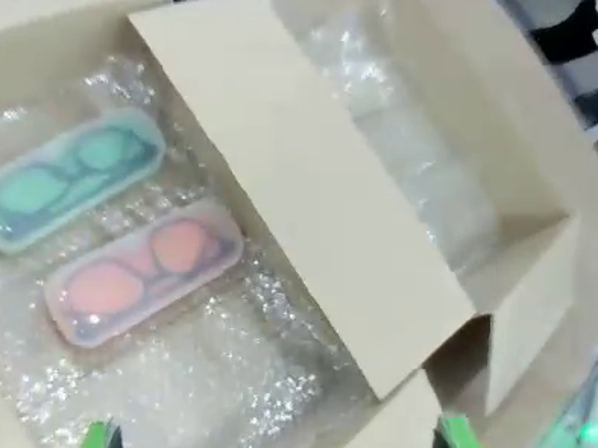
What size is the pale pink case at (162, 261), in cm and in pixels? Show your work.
Real size ~ 16.5 cm
Endpoints: (54, 319), (235, 223)
Apparent size = sqrt((235 - 54)**2 + (319 - 223)**2) = 205 px
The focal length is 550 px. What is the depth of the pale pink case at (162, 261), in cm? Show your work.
Depth = focal length * real size / apparent size = 550 * 16.5 / 205 = 44.3 cm
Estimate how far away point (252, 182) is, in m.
0.394
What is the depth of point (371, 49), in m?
0.607
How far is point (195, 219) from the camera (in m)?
0.443
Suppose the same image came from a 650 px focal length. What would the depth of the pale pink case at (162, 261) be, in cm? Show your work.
Depth = focal length * real size / apparent size = 650 * 16.5 / 205 = 52.3 cm
